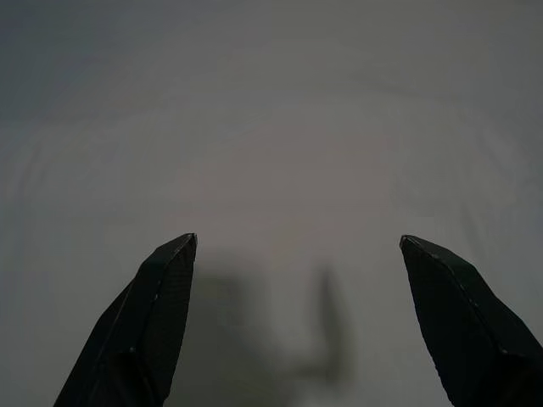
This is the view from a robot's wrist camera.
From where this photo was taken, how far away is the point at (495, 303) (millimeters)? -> Approximately 72 mm.
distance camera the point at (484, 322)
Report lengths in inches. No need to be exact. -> Its depth is about 3 in.
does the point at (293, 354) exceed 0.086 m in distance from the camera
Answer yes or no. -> yes
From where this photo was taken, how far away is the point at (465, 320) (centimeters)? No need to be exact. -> Roughly 7 cm from the viewpoint.
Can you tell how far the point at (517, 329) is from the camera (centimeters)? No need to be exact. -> Roughly 7 cm from the viewpoint.
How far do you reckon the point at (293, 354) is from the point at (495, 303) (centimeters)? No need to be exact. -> 11 cm or so.
